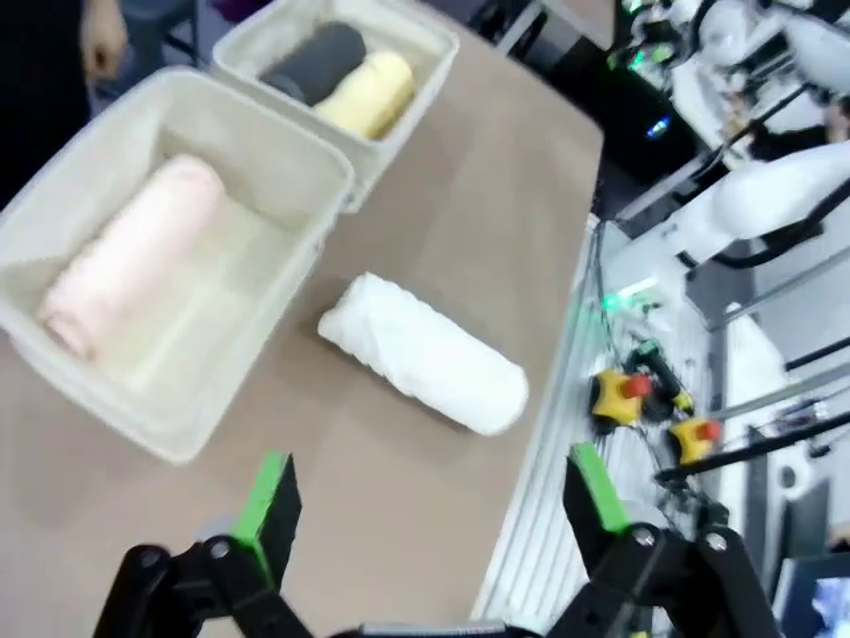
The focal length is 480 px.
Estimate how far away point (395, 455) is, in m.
0.461
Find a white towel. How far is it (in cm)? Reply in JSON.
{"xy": [438, 364], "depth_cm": 44.6}
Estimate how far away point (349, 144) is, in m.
0.443
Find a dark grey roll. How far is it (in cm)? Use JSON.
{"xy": [311, 72], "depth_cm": 49.0}
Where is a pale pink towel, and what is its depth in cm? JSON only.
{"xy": [116, 271], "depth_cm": 34.2}
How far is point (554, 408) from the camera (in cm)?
75.9
